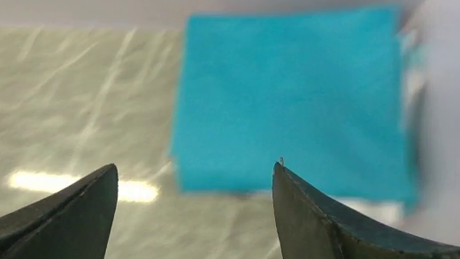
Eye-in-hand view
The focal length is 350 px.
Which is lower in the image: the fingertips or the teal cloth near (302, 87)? The fingertips are lower in the image.
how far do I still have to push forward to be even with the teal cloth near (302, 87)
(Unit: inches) 7.0 in more.
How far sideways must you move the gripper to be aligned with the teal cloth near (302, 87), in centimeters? It comes to 10.2 cm to the right.
